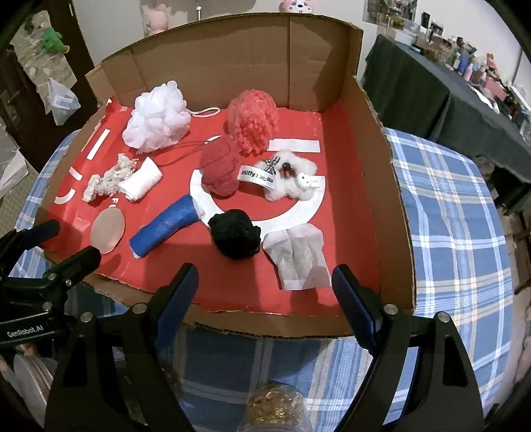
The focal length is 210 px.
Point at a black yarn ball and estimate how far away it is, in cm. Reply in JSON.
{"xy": [234, 234], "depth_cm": 14.4}
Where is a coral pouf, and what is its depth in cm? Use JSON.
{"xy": [254, 120], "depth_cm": 18.9}
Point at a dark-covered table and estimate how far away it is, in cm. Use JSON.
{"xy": [415, 83], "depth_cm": 45.9}
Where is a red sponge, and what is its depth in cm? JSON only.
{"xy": [219, 169], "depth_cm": 17.3}
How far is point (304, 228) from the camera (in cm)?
16.2
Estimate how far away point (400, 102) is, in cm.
58.4
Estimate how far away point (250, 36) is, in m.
0.170
